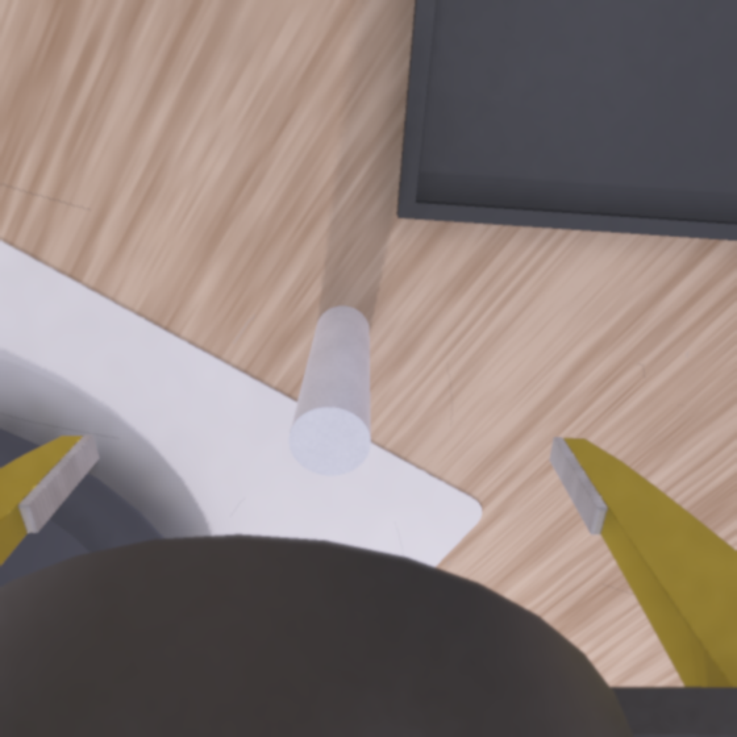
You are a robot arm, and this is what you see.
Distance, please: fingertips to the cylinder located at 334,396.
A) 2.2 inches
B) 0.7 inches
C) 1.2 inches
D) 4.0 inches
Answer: B)
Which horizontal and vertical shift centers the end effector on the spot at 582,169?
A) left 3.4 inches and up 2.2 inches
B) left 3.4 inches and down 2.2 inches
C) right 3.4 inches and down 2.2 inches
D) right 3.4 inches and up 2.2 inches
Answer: D)
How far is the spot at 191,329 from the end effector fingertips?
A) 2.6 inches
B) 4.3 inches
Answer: B)
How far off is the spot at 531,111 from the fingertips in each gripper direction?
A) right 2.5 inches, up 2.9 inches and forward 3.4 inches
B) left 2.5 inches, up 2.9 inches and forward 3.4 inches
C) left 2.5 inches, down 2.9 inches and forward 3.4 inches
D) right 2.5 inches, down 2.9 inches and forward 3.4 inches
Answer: A)
